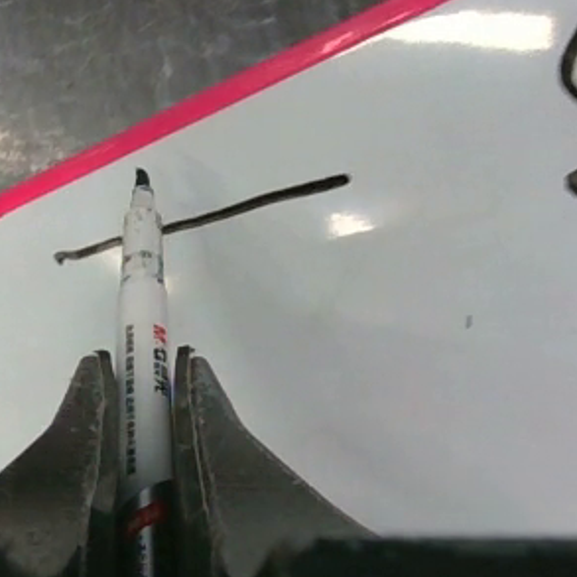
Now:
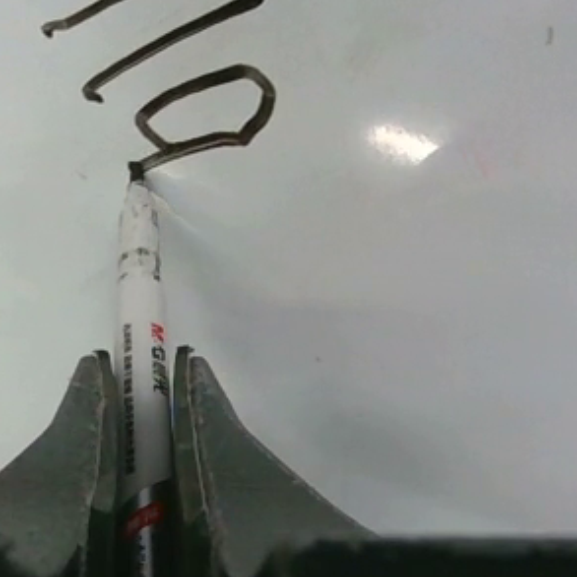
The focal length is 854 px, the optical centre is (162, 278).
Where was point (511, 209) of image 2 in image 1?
[436, 447]
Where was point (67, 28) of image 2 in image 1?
[80, 257]
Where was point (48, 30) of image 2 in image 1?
[59, 258]
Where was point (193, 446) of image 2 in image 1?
on the gripper
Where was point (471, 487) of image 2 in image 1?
out of view
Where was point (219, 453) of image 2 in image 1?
on the gripper
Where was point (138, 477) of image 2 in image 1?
on the gripper
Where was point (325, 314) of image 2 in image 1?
hidden
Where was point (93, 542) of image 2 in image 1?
on the gripper
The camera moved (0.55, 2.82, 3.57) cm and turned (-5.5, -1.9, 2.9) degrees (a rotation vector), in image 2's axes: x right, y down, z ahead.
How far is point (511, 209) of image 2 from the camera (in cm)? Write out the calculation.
Same point in image 1: (436, 447)
Lens distortion: small
Without the rotation = (436, 447) rotated by (5.5, 1.9, -2.9) degrees = (470, 350)
Parallax in y = 350 - 209 = 141 px
Pixels from centre = 350 - 278 = 72 px
Depth = (focal length * move down - pixels from centre * move ahead) / parallax = (854 * 2.82 - 72 * 3.57) / 141 = (2408.28 - 257.04) / 141 = 2151.24 / 141 = 15.3 cm
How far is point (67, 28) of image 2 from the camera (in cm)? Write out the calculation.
Same point in image 1: (80, 257)
Lens distortion: small
Without the rotation = (80, 257) rotated by (5.5, 1.9, -2.9) degrees = (105, 178)
Parallax in y = 178 - 28 = 150 px
Pixels from centre = 178 - 278 = -100 px
Depth = (focal length * move down - pixels from centre * move ahead) / parallax = (854 * 2.82 - (-100) * 3.57) / 150 = (2408.28 - (-357)) / 150 = 2765.28 / 150 = 18.4 cm
